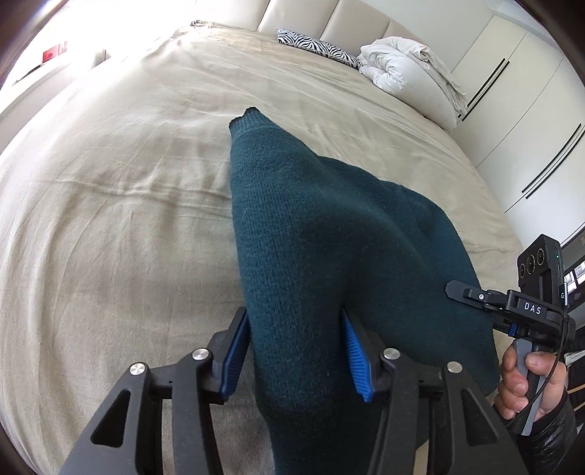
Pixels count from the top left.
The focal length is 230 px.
Input: Which would the camera see as farther away: the spot at (475, 236) or the spot at (317, 383)?
Output: the spot at (475, 236)
Input: What is the distance between the spot at (317, 383) and the spot at (228, 274), measured point to point (millimetres)?
Output: roughly 85 mm
Input: What is the depth value of the spot at (361, 133) (millimetres)?
Output: roughly 349 mm
Input: What distance is the spot at (172, 124) from the camera at (millimetres)?
Output: roughly 185 mm
Input: does the spot at (145, 259) exceed 70 mm in distance from the camera
Return a boolean.
Output: true
Input: The spot at (260, 192) from the spot at (145, 259), distance (millimetres)?
Output: roughly 82 mm
Input: Which has the larger depth value, the spot at (228, 274) or the spot at (260, 192)?
Output: the spot at (228, 274)
